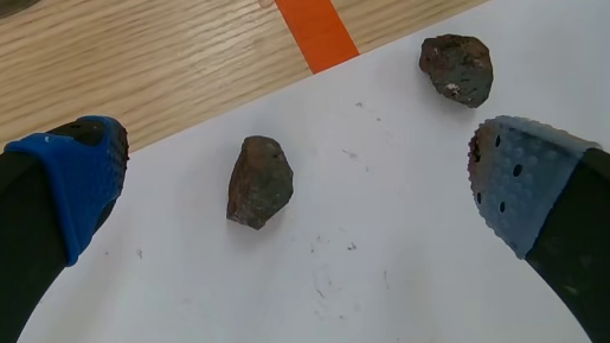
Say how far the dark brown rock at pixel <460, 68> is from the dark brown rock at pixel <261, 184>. Approximately 8.0 centimetres.
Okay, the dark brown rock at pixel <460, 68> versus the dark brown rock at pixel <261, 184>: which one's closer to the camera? Should be the dark brown rock at pixel <261, 184>.
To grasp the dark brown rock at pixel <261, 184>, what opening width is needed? Around 1.9 centimetres across.
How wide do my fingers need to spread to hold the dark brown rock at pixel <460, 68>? It's about 2.5 centimetres across.
